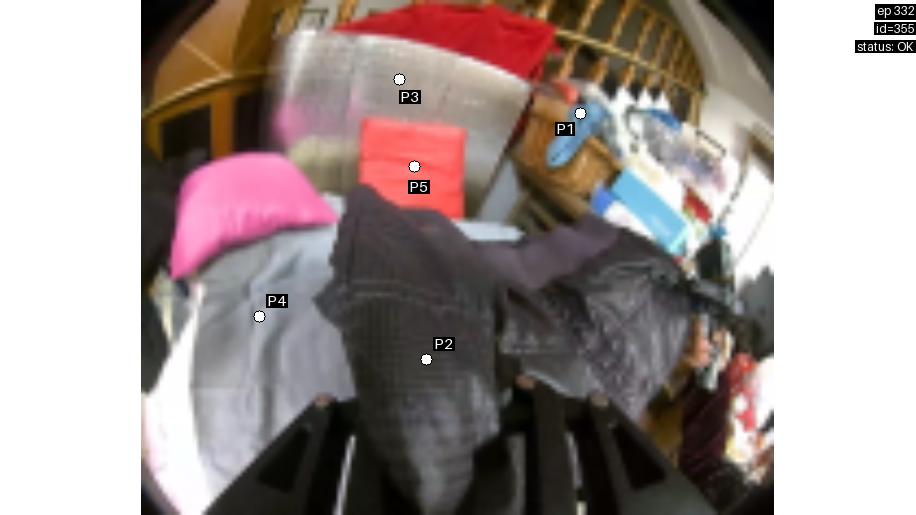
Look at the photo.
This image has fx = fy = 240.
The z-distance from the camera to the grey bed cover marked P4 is thirty-five centimetres.
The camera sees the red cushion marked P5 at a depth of seventy-seven centimetres.
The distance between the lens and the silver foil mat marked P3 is sixty-three centimetres.
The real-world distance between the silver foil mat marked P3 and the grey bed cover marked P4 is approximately eighty-two centimetres.
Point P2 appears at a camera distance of seven centimetres.
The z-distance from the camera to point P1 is fifty-six centimetres.
